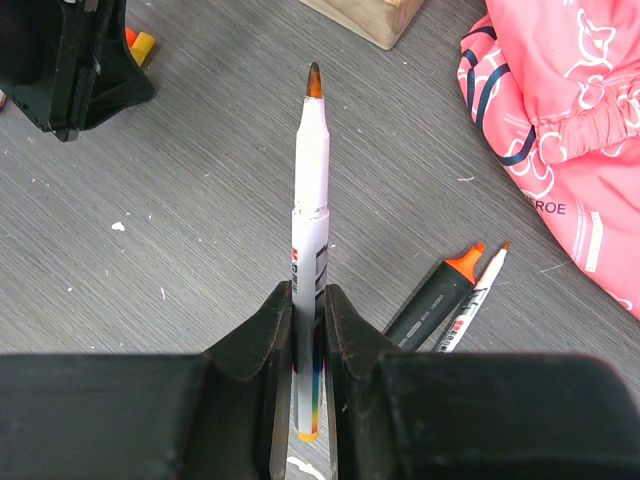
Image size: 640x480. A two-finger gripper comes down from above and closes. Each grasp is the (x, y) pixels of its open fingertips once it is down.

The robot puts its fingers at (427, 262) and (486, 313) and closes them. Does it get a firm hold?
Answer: Yes

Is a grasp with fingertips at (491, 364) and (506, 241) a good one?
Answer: No

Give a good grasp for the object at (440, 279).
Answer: [[419, 263], [489, 316]]

